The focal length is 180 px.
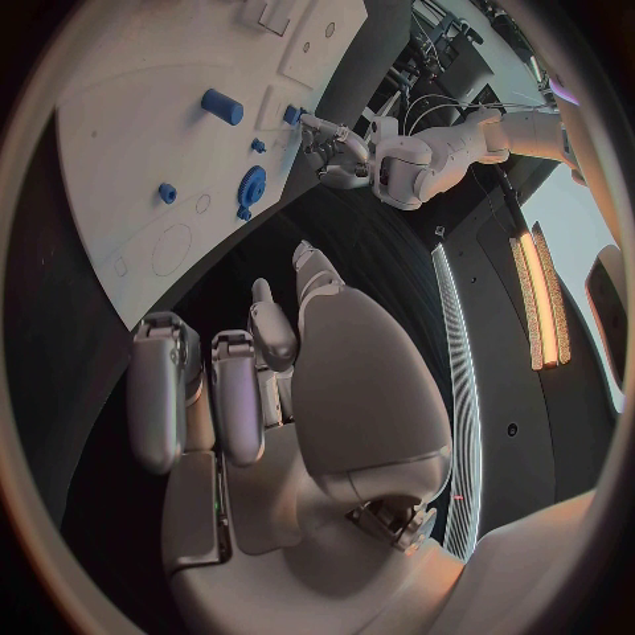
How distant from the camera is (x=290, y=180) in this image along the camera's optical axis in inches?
15.64

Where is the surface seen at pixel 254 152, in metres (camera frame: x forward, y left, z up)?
(0.211, 0.086, 0.192)

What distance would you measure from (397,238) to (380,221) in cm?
30.6

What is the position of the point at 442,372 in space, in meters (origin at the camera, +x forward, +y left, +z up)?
(1.406, -1.224, -0.421)

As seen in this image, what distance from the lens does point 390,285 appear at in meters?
1.327

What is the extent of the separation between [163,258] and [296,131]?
11.16 inches

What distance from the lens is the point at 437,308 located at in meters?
1.919

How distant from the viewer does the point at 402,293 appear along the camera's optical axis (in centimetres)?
141.9

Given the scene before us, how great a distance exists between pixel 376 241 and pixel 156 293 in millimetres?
1573

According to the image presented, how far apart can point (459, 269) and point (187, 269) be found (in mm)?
3195

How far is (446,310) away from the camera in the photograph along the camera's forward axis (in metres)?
2.067

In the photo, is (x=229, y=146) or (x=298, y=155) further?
(x=298, y=155)

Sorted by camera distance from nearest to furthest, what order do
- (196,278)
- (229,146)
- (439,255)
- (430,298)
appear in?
(229,146)
(196,278)
(430,298)
(439,255)

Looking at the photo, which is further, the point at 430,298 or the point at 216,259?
the point at 430,298

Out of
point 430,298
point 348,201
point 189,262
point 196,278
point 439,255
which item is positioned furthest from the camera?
point 439,255

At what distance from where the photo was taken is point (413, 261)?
6.380 ft

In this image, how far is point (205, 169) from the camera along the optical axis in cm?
15.3

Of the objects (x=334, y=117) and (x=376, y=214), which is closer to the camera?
(x=334, y=117)

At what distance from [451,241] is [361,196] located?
2.162 meters

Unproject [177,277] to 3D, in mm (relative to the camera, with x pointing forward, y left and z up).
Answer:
(214, 197, 46)

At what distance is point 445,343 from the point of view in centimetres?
170.1

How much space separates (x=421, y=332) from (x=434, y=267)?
6.291 ft

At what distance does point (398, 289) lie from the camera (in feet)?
4.559
